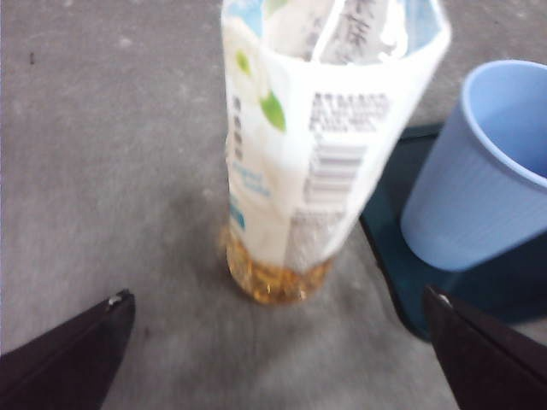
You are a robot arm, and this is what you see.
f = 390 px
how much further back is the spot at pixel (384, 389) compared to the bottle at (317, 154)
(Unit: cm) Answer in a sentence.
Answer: The distance from the camera to the spot at pixel (384, 389) minus the distance to the bottle at (317, 154) comes out to 9.8 cm.
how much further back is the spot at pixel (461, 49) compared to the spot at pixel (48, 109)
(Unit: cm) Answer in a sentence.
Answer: The distance from the camera to the spot at pixel (461, 49) minus the distance to the spot at pixel (48, 109) comes out to 9.2 cm.
